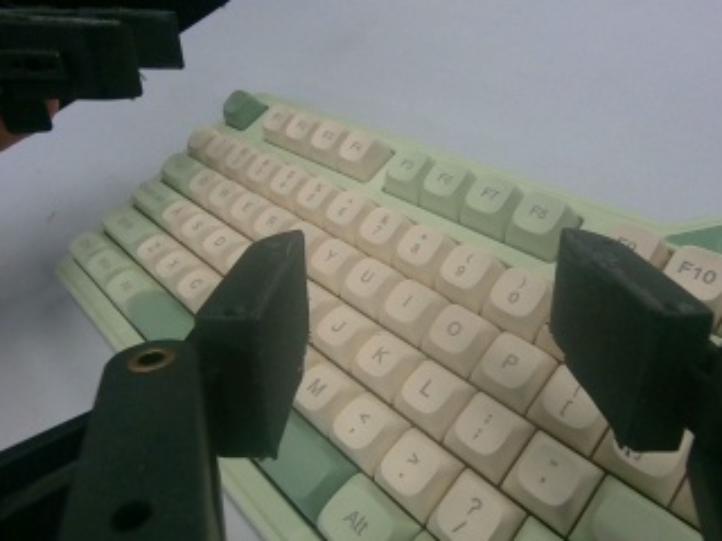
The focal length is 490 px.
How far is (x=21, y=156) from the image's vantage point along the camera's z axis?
15.17 inches

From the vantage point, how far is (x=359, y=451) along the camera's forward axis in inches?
5.17

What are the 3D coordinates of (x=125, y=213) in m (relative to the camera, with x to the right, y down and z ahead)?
(-0.112, -0.028, 0.243)

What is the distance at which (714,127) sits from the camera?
0.650ft

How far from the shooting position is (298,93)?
0.326m

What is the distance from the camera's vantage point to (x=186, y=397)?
0.066 m

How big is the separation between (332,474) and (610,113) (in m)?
0.202

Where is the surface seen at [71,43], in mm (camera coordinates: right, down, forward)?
(-93, -73, 164)

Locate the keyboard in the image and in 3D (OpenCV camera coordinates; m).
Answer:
(416,305), at (0.018, 0.011, 0.152)

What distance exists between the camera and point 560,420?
0.387ft

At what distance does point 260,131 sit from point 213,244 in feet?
0.254

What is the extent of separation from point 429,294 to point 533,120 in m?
0.134

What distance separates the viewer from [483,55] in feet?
0.944

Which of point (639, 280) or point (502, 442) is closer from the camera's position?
point (639, 280)

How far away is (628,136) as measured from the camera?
0.692 feet

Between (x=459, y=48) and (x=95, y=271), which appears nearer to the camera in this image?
(x=95, y=271)

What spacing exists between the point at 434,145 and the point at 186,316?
145 millimetres

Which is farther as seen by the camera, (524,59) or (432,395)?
(524,59)
